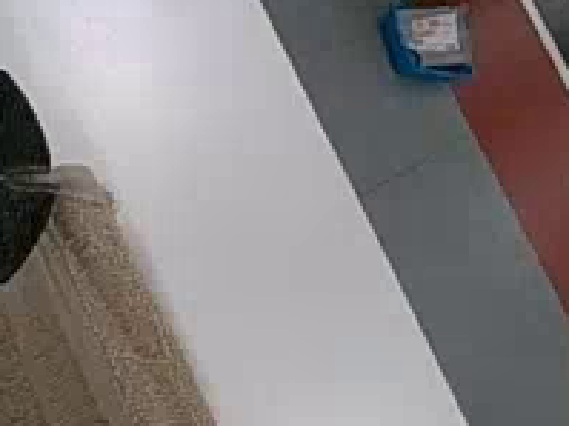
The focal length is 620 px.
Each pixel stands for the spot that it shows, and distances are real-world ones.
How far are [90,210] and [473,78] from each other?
2075 mm

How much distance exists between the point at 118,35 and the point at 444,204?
1.60m

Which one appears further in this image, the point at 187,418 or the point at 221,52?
the point at 221,52

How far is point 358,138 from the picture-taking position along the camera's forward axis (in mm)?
1664

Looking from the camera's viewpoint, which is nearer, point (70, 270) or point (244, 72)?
point (70, 270)

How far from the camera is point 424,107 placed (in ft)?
6.26

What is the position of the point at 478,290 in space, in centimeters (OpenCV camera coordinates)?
(54.7, 21.6, 179.4)

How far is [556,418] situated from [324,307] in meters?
1.75

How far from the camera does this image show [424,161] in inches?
71.64

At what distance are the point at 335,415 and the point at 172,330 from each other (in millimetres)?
103

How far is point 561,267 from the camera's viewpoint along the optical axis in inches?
83.83

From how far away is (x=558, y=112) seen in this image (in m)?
2.50

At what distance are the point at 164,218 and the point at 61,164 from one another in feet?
0.18

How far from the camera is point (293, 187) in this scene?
36.1cm

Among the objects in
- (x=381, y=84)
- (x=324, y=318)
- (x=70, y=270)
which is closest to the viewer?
(x=70, y=270)

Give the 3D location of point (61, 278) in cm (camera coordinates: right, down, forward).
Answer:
(-9.6, 2.8, 26.5)

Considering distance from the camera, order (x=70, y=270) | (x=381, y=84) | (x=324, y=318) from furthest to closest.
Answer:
(x=381, y=84), (x=324, y=318), (x=70, y=270)

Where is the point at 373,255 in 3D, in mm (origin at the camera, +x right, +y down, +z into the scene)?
(53, 26, 383)

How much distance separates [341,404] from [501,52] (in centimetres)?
228.1

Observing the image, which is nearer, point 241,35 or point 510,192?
point 241,35

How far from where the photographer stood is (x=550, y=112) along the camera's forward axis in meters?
2.45

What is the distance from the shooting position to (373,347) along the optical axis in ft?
1.19

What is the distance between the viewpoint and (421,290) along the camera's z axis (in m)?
1.63
